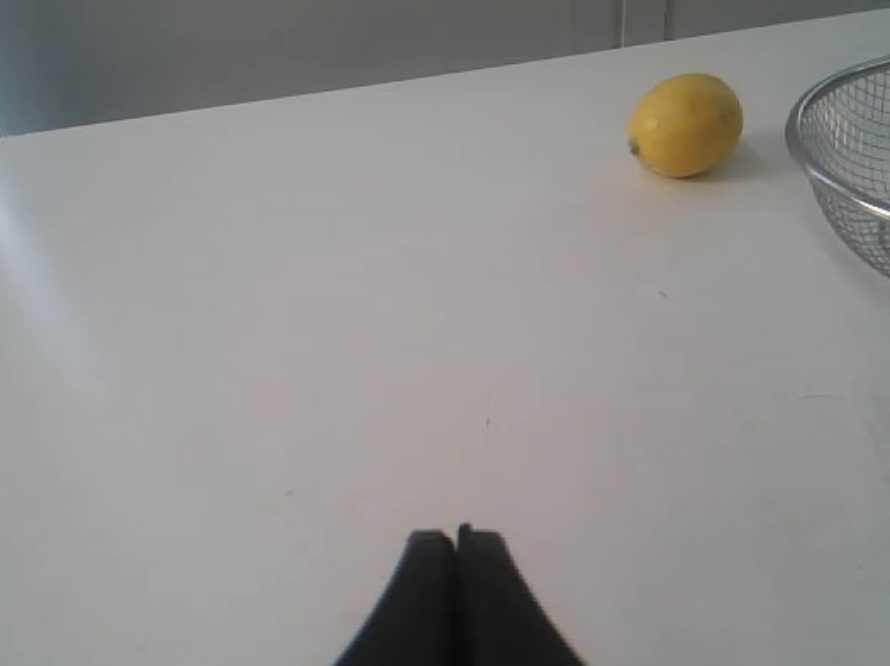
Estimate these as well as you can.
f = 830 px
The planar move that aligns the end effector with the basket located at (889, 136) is 22.9 centimeters to the right and 3.1 centimeters up.
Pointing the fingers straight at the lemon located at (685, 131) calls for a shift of 13.1 centimeters to the right and 3.2 centimeters up.
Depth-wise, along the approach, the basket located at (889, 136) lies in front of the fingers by 35.1 centimeters.
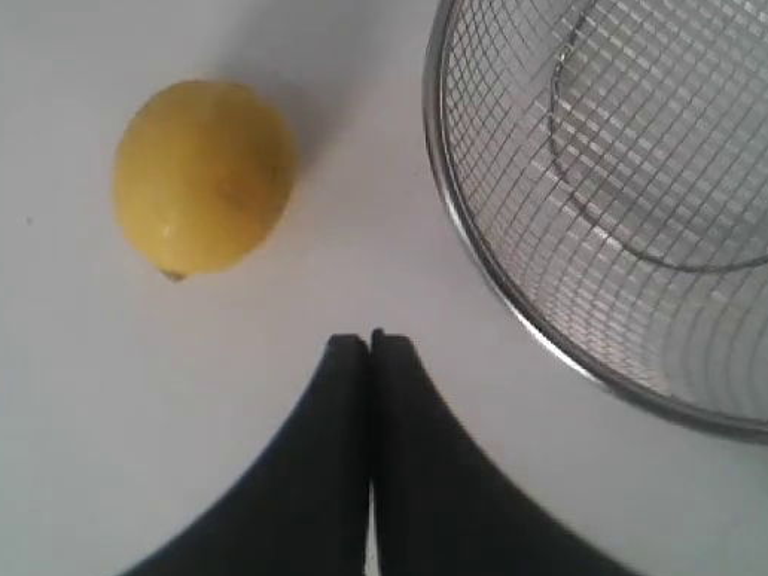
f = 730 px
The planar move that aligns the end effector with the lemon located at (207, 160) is 4.9 centimeters to the left and 0.2 centimeters up.
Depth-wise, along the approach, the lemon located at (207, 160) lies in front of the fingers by 11.6 centimeters.
